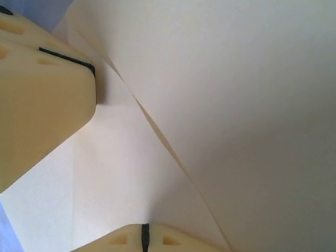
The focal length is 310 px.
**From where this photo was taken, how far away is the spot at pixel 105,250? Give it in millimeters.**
73 millimeters

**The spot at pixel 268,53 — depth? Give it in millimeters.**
65 millimeters

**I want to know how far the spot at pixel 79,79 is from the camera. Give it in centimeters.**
8.2 centimeters

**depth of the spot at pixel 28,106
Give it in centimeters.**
7.1 centimeters

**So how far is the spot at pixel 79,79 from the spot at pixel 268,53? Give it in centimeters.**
4.8 centimeters

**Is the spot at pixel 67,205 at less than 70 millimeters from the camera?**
no

